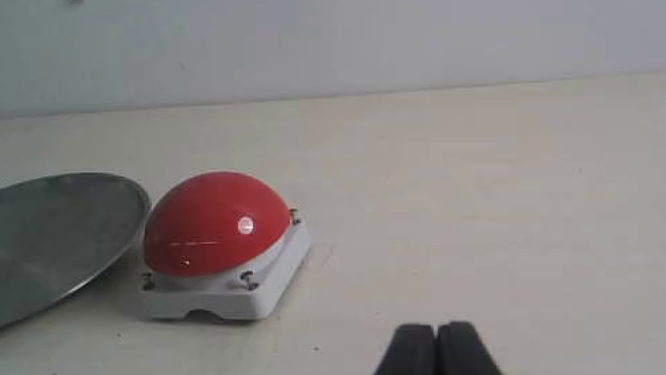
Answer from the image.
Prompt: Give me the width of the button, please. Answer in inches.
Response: 4.0 inches

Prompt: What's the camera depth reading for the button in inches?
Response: 15.8 inches

